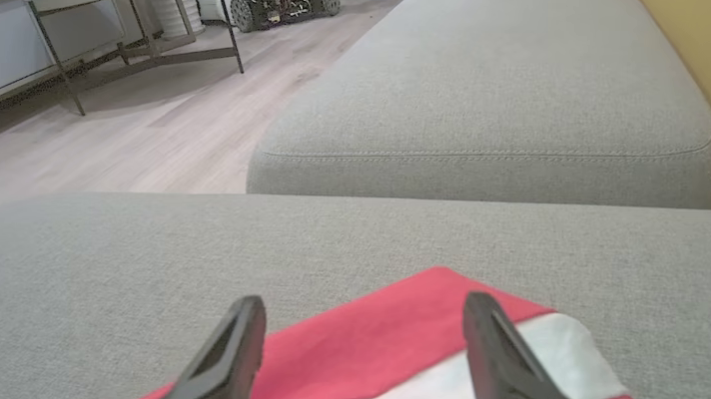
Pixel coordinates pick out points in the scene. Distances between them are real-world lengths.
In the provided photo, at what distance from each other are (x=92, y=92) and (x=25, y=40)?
0.349 meters

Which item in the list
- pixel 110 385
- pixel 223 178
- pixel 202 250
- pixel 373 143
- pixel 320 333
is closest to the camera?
pixel 320 333

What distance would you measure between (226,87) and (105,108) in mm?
549

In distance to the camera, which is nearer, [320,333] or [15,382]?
[320,333]

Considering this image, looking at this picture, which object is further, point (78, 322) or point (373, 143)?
point (373, 143)

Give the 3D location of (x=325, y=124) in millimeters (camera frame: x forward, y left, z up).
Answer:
(633, 38, 92)

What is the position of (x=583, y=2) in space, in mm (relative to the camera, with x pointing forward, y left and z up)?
(954, -421, 361)

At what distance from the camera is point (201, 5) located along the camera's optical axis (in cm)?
360.9

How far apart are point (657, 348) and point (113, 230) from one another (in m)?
0.404

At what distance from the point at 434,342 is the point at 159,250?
10.75 inches

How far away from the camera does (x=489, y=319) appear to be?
0.094m

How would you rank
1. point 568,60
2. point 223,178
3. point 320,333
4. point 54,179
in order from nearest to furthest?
point 320,333
point 568,60
point 223,178
point 54,179

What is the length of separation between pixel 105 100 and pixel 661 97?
7.807 ft

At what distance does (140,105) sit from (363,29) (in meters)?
1.303

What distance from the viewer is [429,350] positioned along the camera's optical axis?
0.158 meters

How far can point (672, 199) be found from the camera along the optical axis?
19.34 inches

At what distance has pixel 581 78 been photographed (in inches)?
23.96

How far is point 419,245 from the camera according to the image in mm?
322

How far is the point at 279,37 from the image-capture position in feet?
9.883

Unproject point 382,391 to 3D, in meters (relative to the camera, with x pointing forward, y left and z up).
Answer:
(0.147, -0.009, -0.060)

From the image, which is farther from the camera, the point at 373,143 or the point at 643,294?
the point at 373,143

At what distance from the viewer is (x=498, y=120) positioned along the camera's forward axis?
0.558 m

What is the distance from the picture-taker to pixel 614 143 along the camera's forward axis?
0.506m
